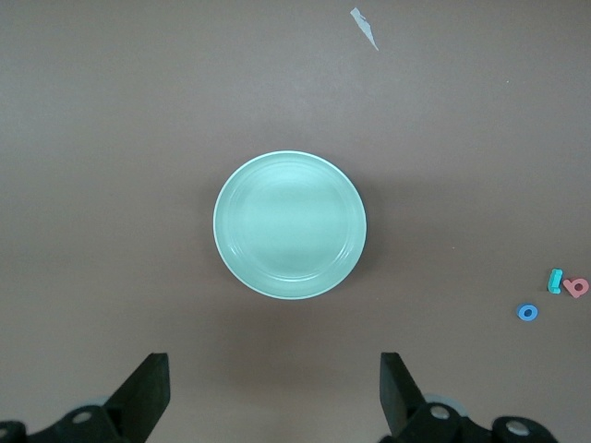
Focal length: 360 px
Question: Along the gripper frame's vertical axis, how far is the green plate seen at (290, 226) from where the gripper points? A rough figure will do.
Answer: 3 centimeters up

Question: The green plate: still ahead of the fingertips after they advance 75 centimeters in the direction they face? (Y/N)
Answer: N

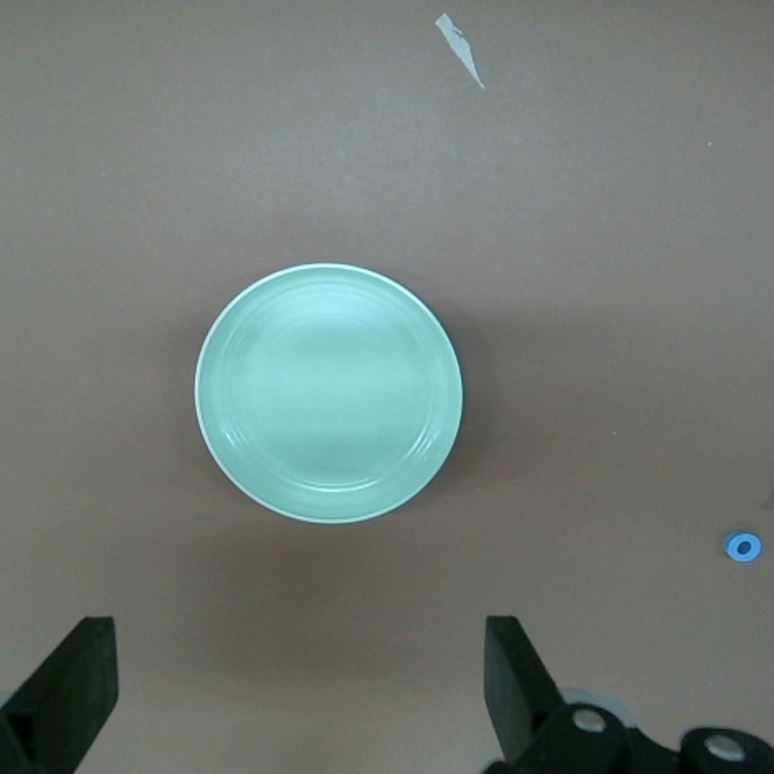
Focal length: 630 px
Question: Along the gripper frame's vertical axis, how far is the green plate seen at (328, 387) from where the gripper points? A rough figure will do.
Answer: 4 centimeters up

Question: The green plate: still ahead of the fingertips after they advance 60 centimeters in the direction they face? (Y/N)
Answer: N

